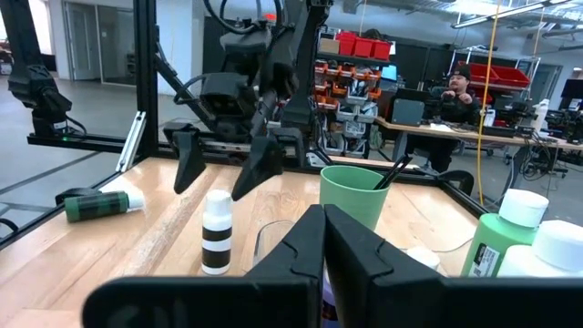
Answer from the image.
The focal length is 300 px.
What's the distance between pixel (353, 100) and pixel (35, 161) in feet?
About 9 ft.
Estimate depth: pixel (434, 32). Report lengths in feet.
About 14 ft.
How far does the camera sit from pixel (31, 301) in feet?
Roughly 1 ft.
